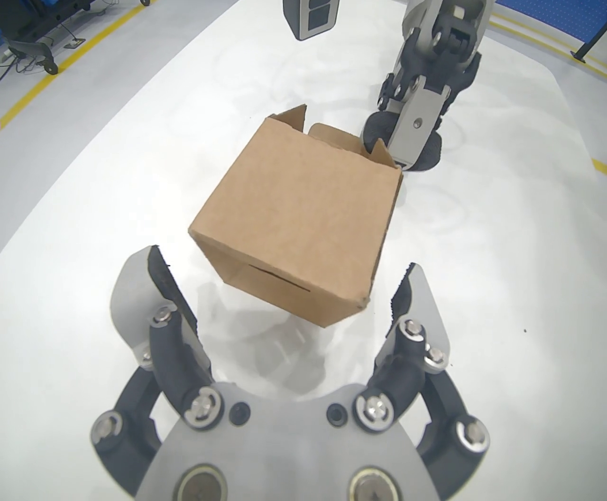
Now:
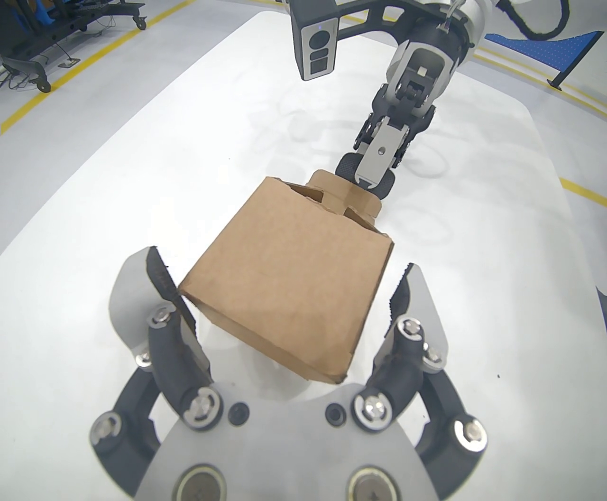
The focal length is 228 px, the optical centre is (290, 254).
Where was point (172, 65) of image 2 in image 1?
[178, 41]
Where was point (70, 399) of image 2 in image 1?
[106, 354]
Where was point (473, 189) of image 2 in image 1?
[494, 158]
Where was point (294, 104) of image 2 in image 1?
[309, 72]
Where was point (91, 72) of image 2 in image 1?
[97, 52]
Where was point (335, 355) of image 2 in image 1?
moved
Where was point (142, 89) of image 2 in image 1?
[148, 67]
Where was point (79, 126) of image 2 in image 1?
[88, 108]
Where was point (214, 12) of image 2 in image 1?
out of view
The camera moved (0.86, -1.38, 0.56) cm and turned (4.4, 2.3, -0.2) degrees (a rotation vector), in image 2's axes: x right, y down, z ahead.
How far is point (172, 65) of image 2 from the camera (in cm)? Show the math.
Same point in image 1: (178, 41)
Lens distortion: too large to triangulate
Estimated depth ≈ 142.0 cm
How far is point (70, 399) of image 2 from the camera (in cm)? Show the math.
Same point in image 1: (106, 354)
Lens distortion: too large to triangulate
Estimated depth ≈ 13.3 cm
